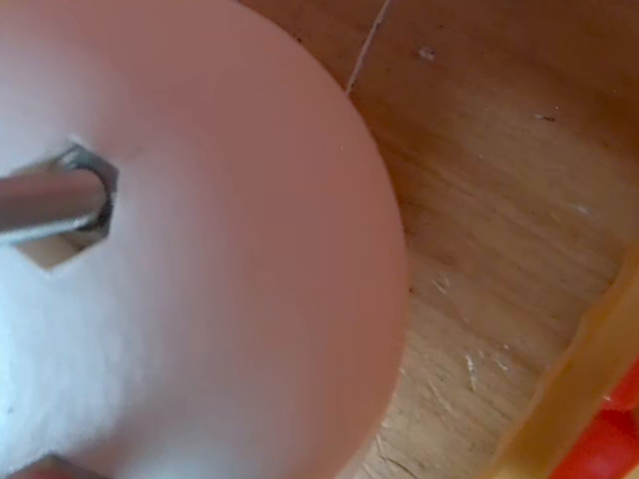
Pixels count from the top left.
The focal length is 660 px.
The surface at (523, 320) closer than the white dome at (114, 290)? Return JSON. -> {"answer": false}
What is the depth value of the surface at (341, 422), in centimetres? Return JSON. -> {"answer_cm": 10.9}
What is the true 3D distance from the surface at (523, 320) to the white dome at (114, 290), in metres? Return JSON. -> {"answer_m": 0.127}
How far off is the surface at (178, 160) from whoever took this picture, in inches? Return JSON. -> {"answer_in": 3.6}
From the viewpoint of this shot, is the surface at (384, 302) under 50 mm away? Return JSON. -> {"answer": false}
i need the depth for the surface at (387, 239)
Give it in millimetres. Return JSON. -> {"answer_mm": 120}
